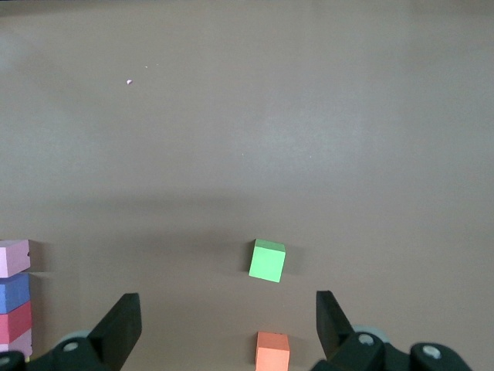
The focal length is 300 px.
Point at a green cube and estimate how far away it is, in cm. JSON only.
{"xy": [266, 260], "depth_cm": 56.7}
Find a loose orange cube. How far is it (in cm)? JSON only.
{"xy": [273, 352], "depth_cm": 58.1}
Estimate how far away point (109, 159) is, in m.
0.61
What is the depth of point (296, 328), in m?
0.63
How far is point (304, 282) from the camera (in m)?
0.62
